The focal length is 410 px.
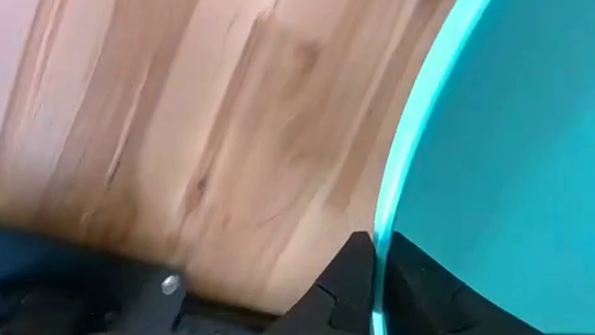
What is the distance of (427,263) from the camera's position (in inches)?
3.22

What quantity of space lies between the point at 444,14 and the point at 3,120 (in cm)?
27.0

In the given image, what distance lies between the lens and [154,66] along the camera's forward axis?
24.7 centimetres

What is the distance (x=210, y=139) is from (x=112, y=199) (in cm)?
6.9

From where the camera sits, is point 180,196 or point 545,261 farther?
point 180,196

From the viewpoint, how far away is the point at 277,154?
10.83 inches

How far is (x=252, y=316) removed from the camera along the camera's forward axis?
29.6cm

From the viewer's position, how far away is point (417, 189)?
10.6cm

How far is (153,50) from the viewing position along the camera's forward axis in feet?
0.802

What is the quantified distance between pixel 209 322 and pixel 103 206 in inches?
3.91

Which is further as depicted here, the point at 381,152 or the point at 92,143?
the point at 381,152

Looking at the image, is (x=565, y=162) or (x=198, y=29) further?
(x=198, y=29)

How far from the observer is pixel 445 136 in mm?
102

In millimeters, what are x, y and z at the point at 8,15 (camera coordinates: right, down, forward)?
(-146, -77, 227)

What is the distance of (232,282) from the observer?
0.293 metres

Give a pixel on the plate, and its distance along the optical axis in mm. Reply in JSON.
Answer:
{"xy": [594, 139], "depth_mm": 115}

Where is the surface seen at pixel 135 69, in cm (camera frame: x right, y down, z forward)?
(-9.1, -5.5, 24.5)
